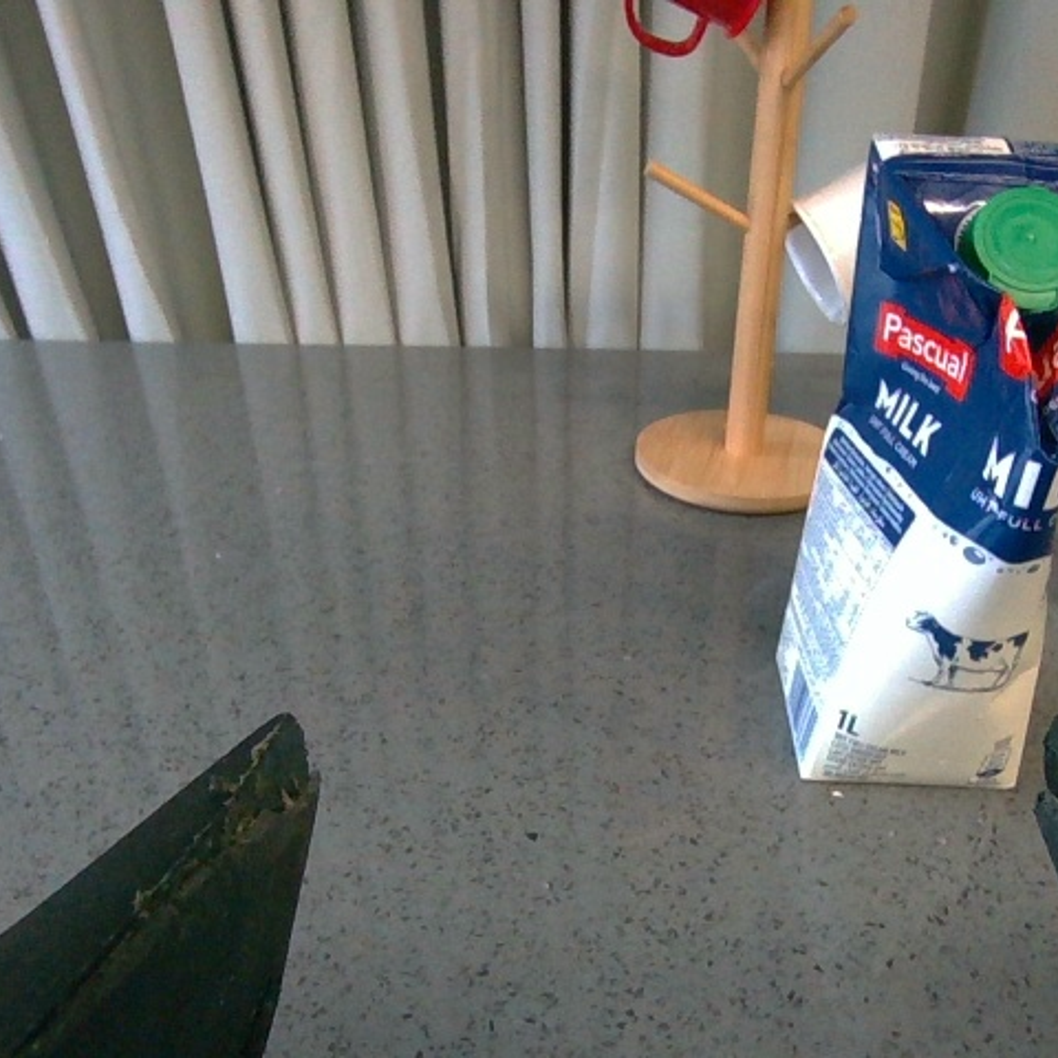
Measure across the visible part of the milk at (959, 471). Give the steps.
Actual size ≈ 20.0 cm
Edge pixels: (902, 784), (1019, 144)
Apparent size = √((1019 − 902)² + (784 − 144)²) = 651 px
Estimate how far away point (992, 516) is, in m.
0.22
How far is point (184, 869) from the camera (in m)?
0.07
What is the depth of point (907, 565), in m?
0.25
